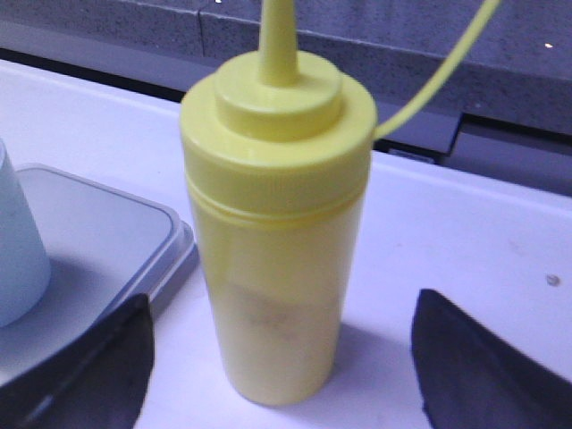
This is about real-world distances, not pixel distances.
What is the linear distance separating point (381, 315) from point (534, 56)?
0.211 m

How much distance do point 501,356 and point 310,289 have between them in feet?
0.261

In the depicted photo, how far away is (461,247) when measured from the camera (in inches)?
12.26

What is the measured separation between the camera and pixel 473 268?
11.76 inches

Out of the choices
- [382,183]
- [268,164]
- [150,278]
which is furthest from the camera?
[382,183]

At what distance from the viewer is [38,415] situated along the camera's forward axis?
2.50 inches

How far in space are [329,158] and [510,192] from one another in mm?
287

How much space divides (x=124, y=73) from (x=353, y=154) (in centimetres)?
41.4

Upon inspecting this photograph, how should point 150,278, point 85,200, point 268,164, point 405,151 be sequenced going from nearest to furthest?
point 268,164, point 150,278, point 85,200, point 405,151

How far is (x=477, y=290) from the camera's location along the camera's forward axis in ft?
0.939

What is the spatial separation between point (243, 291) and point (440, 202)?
23.3 centimetres

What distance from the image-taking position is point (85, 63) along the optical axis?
0.484 metres

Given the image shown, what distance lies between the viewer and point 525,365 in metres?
0.079

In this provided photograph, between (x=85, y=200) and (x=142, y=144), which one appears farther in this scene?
(x=142, y=144)

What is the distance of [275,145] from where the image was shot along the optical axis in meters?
0.120

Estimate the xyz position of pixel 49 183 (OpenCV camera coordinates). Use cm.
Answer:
(-16.4, -1.4, 31.2)

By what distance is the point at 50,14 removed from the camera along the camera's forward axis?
43.6 cm

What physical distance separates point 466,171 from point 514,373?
33.2 centimetres

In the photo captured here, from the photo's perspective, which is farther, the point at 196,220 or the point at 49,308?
the point at 49,308

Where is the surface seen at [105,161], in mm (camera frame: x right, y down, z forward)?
(-155, -37, 388)

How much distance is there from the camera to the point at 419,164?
0.376 meters

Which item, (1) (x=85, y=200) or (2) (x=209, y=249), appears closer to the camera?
(2) (x=209, y=249)

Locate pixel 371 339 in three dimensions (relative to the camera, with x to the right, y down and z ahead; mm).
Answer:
(52, 80, 262)
